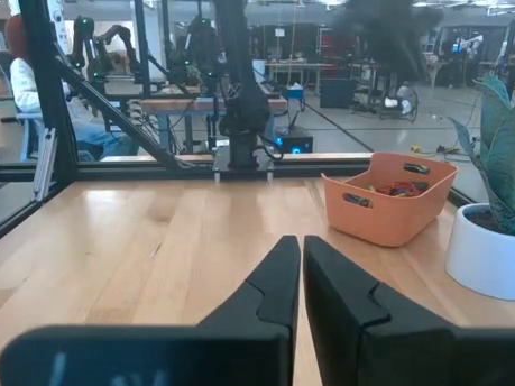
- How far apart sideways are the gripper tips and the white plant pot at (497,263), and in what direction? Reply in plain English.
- I need to move sideways to line up with the white plant pot at (497,263), and the move is 9.0 in right.
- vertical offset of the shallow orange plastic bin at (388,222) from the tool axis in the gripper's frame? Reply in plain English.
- The up/down move of the end effector in its own frame that lines it up with the shallow orange plastic bin at (388,222) is 5.4 in down.
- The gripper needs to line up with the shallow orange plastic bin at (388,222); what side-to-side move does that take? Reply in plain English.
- The TCP must translate sideways to align with the shallow orange plastic bin at (388,222), by 6.0 in right.
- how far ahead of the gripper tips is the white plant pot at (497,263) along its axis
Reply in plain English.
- The forward distance from the fingertips along the gripper's pointing direction to the white plant pot at (497,263) is 9.0 in.
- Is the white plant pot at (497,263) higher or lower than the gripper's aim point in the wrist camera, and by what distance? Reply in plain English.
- In the wrist view, the vertical jog that puts the tool tip in line with the white plant pot at (497,263) is 5.3 in down.
